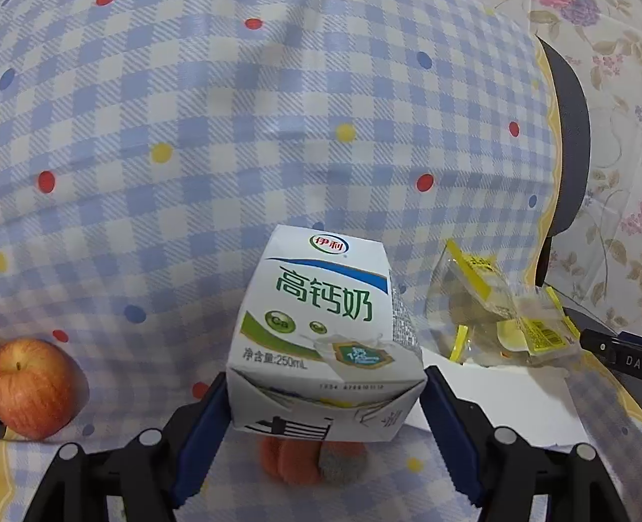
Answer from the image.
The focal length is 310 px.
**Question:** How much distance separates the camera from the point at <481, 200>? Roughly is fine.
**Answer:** approx. 24 centimeters

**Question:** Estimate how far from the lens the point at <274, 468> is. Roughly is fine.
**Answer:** approx. 14 centimeters

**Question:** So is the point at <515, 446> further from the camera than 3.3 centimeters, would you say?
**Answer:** yep

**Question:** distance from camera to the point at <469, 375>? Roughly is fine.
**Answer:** approx. 22 centimeters

